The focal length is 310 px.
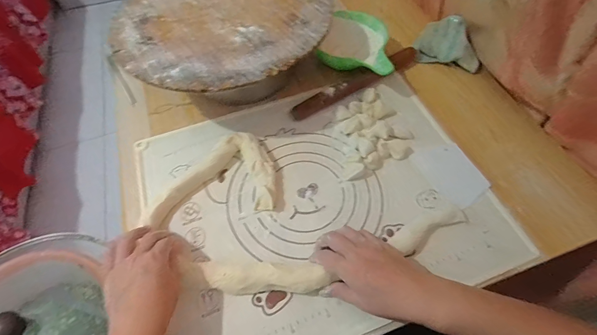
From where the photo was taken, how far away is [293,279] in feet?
1.25

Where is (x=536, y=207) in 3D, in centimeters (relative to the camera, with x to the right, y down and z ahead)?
(36.1, 6.0, 46.9)

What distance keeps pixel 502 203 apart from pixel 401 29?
0.44m

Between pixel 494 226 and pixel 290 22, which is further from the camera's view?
pixel 290 22

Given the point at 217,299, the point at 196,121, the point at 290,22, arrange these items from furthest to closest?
1. the point at 196,121
2. the point at 290,22
3. the point at 217,299

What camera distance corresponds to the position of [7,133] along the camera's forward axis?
1.02m

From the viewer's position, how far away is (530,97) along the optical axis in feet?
1.70

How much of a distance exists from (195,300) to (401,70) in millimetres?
545

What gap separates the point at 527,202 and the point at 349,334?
336mm

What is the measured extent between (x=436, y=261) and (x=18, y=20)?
1.77m

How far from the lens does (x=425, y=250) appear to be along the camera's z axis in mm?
420

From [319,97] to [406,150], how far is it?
174mm

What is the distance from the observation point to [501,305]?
32.1cm

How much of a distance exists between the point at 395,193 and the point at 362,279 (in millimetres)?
171

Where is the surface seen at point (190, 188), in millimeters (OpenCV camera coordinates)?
(-165, 32, 472)

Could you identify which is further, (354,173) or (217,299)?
(354,173)

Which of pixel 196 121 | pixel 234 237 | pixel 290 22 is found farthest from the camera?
pixel 196 121

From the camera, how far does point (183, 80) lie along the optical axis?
432mm

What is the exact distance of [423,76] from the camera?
0.59m

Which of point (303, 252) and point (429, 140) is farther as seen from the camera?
point (429, 140)

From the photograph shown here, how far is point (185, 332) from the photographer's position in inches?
15.08

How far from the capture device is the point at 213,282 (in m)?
0.39

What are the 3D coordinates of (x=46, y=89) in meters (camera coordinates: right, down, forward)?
(-1.079, -0.336, 1.323)
